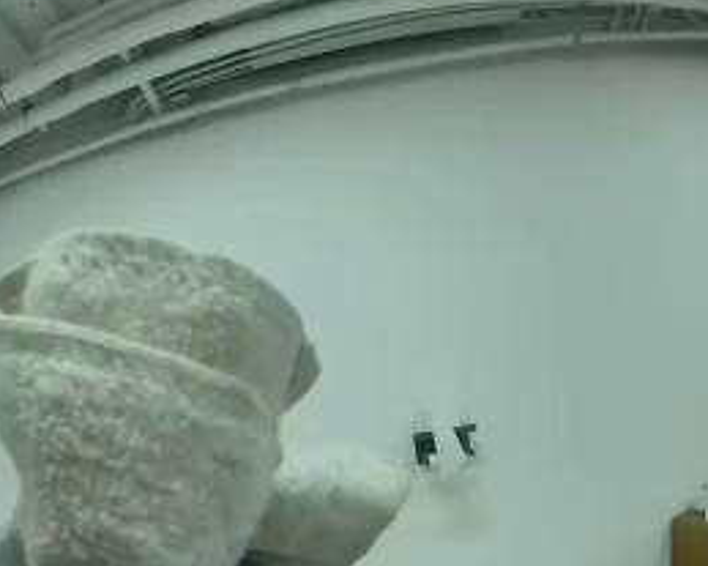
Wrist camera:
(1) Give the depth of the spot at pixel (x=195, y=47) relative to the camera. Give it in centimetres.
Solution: 148 cm.
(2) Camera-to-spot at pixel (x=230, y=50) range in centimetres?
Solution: 155 cm.
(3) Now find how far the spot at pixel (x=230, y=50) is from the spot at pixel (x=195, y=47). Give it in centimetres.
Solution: 14 cm.
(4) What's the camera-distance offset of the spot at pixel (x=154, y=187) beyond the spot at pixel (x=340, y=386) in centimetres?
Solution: 22 cm.
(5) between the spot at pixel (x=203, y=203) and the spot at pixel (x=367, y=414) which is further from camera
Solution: The spot at pixel (x=203, y=203).
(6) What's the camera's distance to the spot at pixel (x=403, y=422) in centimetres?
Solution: 143 cm.
